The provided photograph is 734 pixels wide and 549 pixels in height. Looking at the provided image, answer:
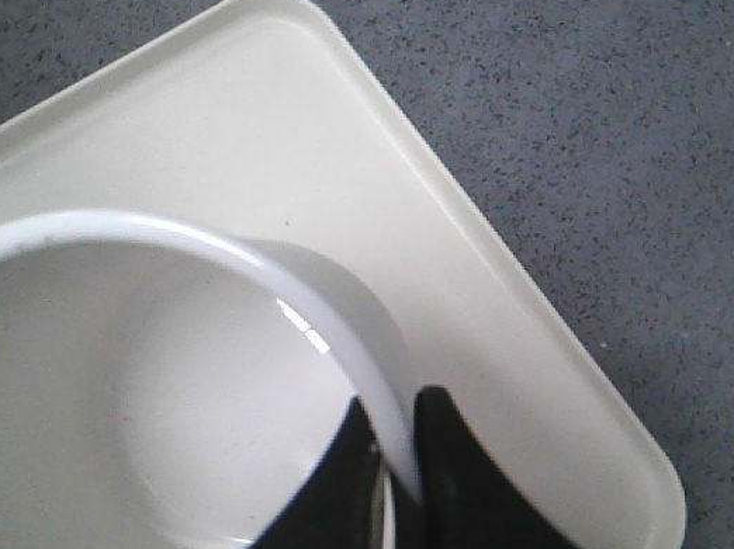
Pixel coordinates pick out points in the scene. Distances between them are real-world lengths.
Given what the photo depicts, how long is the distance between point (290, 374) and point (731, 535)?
8.75 inches

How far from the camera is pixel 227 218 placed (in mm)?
306

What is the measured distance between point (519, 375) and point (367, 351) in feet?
0.688

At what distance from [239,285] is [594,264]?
19.1cm

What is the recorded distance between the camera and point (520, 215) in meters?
0.316

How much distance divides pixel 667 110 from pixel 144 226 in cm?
30.2

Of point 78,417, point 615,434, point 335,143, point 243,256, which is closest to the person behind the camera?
point 243,256

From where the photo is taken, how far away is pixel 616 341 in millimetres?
306

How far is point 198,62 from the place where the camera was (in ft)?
1.051

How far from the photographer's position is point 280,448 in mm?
185

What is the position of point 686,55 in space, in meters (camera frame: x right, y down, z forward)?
(0.159, -0.109, 0.338)

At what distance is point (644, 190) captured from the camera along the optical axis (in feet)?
1.056

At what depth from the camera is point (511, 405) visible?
0.295 metres

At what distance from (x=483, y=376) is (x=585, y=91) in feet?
0.486

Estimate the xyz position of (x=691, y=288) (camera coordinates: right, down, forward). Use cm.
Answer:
(14.8, 0.6, 31.3)

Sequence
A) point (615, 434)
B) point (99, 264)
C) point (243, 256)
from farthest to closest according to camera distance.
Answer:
point (615, 434), point (99, 264), point (243, 256)

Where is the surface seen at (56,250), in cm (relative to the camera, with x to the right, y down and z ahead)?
(-4.8, -0.4, 10.9)

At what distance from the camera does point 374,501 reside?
83 millimetres

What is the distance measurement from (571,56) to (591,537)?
0.722 feet

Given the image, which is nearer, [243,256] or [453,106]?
[243,256]

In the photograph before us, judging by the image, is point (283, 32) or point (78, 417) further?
point (283, 32)

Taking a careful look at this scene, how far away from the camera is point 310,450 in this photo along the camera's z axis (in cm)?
18.6
